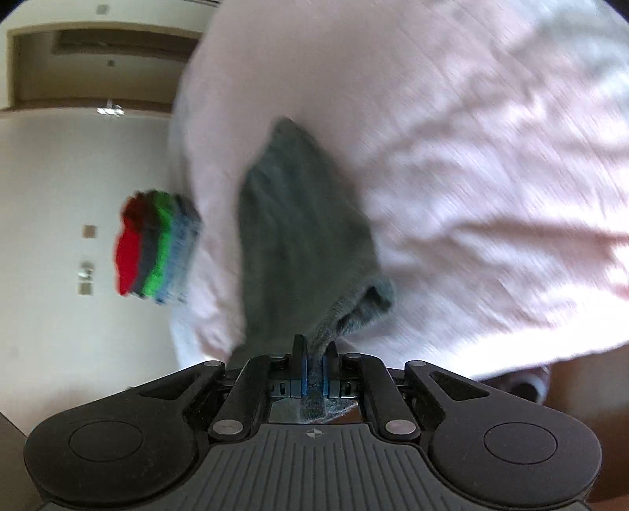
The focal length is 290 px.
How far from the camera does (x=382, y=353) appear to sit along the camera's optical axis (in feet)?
0.867

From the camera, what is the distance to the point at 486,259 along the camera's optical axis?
192 millimetres

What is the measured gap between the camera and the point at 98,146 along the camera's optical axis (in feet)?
5.433

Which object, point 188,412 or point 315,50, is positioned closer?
point 188,412

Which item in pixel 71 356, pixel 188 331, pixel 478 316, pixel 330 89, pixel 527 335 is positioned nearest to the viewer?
pixel 527 335

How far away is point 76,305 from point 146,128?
1563 millimetres

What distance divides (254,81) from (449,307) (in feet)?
1.823

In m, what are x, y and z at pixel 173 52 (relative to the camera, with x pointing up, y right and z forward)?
(2.351, -1.520, 2.202)

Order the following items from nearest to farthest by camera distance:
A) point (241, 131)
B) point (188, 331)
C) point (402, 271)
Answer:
point (402, 271), point (241, 131), point (188, 331)

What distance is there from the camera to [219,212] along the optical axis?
62.3cm

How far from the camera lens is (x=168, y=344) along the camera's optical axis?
159.4 centimetres

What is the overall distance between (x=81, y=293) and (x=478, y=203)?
1.925 m

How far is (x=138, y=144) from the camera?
6.194ft

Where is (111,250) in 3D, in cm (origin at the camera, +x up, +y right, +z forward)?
(12.7, -131.1, 154.7)

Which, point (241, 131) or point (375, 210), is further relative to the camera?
point (241, 131)

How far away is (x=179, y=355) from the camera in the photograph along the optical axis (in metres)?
0.916

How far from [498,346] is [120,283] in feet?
3.031

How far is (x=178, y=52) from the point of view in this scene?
7.294 feet

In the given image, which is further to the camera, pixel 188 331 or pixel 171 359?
pixel 171 359

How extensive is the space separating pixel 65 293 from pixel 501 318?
1966 millimetres

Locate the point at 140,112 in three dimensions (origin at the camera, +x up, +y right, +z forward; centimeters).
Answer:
(136.0, -149.7, 190.4)

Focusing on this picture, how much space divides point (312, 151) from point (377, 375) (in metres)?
0.301

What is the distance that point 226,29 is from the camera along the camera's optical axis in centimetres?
64.3
